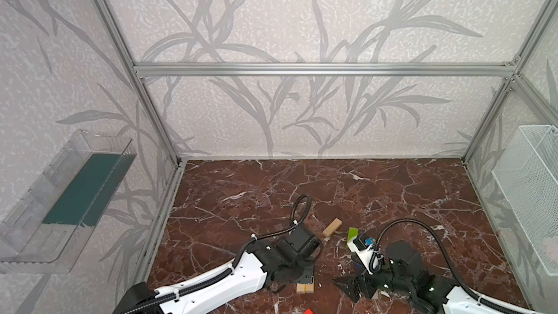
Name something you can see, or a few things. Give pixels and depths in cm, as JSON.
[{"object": "far wood block", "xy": [333, 225], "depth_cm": 102.7}]
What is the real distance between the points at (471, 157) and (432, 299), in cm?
83.9
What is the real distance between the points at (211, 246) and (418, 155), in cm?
89.1
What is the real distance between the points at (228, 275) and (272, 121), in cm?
75.0
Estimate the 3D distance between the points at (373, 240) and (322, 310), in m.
0.29
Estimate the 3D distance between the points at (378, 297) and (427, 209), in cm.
38.5
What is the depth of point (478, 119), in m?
1.15
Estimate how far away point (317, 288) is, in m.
0.90
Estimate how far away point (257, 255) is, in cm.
57.1
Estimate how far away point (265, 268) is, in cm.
55.3
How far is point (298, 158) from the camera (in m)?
1.24
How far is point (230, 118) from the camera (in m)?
1.14
